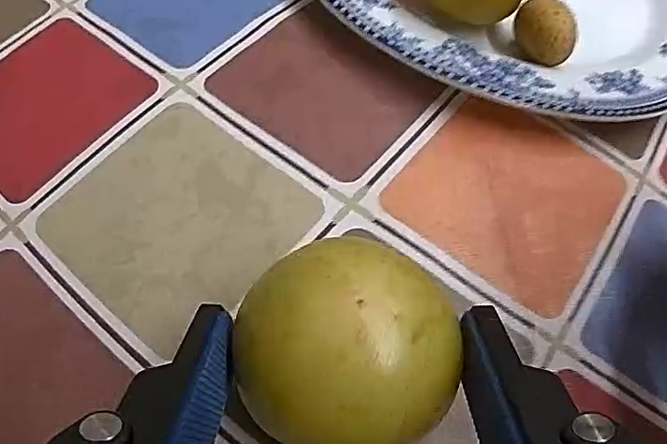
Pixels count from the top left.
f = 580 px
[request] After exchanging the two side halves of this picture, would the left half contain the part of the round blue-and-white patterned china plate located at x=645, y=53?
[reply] Yes
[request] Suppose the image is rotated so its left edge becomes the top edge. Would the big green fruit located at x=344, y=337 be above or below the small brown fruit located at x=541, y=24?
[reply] Above
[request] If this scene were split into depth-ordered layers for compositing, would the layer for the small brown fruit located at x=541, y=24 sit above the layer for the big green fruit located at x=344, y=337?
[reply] No
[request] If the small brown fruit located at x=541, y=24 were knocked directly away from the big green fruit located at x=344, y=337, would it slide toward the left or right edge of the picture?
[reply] Right
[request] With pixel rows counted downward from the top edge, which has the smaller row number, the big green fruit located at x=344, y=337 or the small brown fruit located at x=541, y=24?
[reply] The small brown fruit
